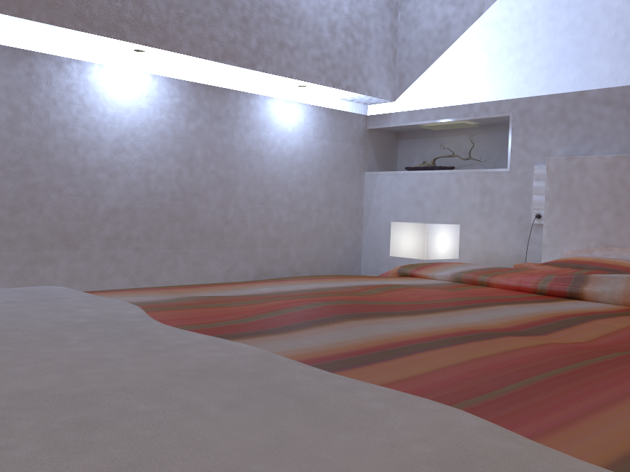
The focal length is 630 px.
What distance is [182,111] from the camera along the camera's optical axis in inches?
121

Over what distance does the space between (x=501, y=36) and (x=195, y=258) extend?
1942 mm

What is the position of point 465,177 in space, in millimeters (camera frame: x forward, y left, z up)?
(3384, -816, 320)

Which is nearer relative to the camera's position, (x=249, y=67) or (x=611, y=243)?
(x=611, y=243)

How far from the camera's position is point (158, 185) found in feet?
9.92

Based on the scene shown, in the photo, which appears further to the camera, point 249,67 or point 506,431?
point 249,67

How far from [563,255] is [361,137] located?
153 cm

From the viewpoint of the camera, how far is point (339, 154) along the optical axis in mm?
3797

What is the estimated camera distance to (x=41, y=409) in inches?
23.3

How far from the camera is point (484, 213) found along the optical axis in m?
3.30

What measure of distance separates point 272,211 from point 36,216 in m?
1.24

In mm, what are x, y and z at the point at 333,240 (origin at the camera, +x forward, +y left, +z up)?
(3803, -112, -25)

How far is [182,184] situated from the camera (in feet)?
10.2

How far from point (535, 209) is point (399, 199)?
2.95 feet

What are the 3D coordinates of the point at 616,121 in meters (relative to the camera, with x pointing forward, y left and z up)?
(2.78, -1.35, 0.51)

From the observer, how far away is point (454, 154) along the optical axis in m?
3.66

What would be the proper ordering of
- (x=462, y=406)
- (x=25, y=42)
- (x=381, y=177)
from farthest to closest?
(x=381, y=177)
(x=25, y=42)
(x=462, y=406)

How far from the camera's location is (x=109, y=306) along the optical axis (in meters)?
1.16

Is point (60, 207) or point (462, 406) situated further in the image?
point (60, 207)

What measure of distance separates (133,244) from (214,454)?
102 inches

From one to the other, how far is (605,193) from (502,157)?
0.90 m

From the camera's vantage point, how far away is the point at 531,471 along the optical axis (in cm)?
47

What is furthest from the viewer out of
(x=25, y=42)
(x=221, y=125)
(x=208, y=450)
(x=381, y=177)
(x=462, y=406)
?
(x=381, y=177)
